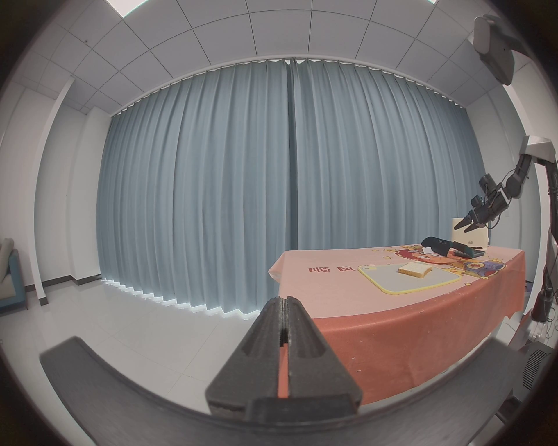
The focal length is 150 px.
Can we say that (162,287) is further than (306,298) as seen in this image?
Yes

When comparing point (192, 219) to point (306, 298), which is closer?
point (306, 298)

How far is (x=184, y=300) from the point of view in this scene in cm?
137.1

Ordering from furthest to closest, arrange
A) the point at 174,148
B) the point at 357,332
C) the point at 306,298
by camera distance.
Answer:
the point at 174,148 > the point at 306,298 > the point at 357,332

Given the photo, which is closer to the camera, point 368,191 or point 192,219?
point 368,191

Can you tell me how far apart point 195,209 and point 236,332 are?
1167mm

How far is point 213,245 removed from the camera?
4.389ft

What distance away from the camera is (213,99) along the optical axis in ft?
4.190

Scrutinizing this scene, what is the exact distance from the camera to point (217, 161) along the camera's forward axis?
51.62 inches

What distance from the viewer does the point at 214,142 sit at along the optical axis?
1.309 m

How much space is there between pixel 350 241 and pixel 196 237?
55.40 inches

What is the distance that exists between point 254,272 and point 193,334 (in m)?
0.766

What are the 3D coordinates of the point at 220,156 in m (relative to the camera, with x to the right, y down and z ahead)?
(-0.545, -0.614, 1.292)

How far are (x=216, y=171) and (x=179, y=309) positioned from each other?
148.8cm

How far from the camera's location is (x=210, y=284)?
1.351 meters

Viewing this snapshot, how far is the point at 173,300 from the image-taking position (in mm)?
1375

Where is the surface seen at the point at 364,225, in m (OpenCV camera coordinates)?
(0.744, 0.023, 1.221)

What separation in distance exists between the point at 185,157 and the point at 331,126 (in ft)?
4.861

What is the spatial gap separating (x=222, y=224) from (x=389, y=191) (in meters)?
1.570

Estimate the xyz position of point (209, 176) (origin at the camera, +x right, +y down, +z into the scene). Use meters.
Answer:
(-0.659, -0.432, 1.320)

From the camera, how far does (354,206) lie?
4.074ft

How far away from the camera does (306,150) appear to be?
1.236 metres

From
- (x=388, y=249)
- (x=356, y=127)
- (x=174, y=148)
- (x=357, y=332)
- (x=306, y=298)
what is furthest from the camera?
(x=174, y=148)
